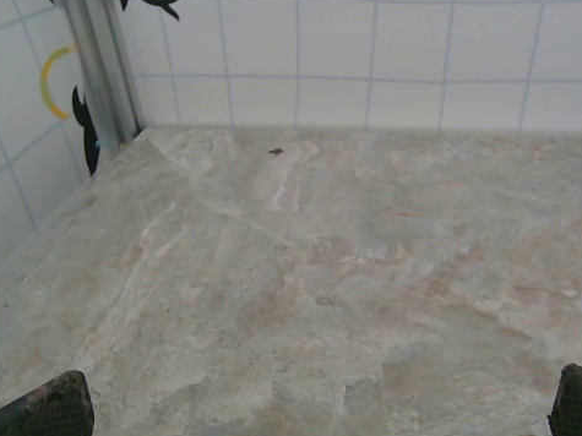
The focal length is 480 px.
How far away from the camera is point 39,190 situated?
1.435 ft

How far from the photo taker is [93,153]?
0.515 meters

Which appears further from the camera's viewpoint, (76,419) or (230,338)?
(230,338)

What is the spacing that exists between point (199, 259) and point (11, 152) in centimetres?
20.4

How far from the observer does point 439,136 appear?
0.440m

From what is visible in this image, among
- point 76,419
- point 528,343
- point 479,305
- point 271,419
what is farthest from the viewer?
point 479,305

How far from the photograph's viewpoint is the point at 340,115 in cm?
50.4

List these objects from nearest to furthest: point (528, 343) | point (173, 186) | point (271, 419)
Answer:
point (271, 419), point (528, 343), point (173, 186)

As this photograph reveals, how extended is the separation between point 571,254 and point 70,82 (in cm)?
45.3

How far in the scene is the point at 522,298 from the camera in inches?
10.47

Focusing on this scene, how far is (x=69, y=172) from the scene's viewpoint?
0.477 m

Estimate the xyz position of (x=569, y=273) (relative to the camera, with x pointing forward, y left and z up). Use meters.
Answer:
(0.279, -0.168, -0.034)

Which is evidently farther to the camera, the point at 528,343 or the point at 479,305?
the point at 479,305

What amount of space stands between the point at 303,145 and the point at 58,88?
0.761 ft

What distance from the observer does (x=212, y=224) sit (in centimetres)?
34.9

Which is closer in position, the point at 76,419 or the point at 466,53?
the point at 76,419

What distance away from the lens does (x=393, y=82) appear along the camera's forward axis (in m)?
0.475

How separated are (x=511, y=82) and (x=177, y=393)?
1.341ft

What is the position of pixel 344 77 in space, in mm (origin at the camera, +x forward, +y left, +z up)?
(480, -54, 140)

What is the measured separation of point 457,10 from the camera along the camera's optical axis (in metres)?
0.428

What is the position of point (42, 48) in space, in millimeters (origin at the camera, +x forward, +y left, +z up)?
(432, 217, 148)

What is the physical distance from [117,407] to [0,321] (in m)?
0.105

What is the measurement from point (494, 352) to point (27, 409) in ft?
0.720
